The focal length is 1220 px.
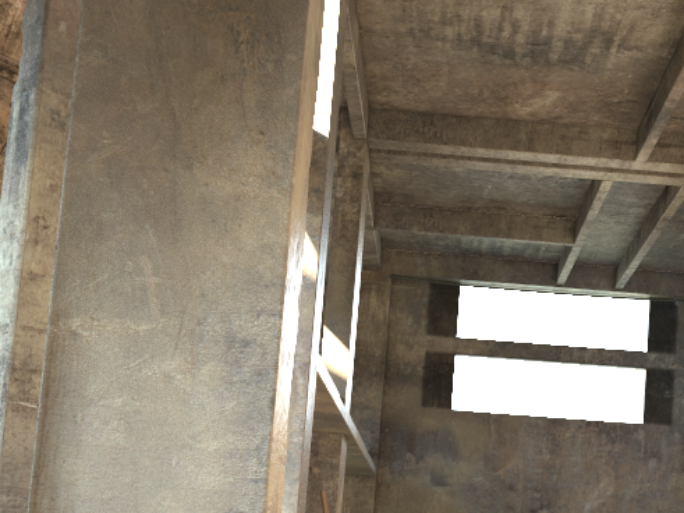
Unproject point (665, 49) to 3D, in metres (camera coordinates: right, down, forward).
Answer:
(4.63, -2.95, 17.76)

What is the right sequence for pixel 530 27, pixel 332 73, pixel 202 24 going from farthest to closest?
1. pixel 530 27
2. pixel 332 73
3. pixel 202 24

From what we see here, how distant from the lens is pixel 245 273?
19.6 feet

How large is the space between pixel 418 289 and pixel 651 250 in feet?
18.9

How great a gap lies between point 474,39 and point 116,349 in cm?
1311

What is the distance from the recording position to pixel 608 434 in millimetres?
28903

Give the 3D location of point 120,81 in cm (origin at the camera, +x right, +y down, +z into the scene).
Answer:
(-105, -82, 626)

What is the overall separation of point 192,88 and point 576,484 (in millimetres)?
24099

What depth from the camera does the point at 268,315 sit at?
5.93 meters

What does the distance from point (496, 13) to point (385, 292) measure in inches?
520

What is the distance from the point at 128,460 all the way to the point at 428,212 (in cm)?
2082

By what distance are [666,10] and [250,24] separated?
38.0ft

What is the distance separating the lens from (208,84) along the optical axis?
20.4ft

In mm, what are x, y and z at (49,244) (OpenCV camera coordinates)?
(-1661, -47, 7349)

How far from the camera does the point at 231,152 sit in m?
6.14

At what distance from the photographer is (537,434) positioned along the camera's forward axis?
29024 millimetres

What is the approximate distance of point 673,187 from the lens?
22.6m

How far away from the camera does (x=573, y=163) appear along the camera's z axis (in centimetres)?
2117

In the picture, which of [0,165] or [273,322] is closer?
[273,322]

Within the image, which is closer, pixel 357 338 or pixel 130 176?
pixel 130 176

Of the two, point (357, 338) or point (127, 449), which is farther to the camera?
point (357, 338)

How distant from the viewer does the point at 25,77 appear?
7.60 metres

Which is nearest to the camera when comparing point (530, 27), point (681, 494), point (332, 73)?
point (332, 73)
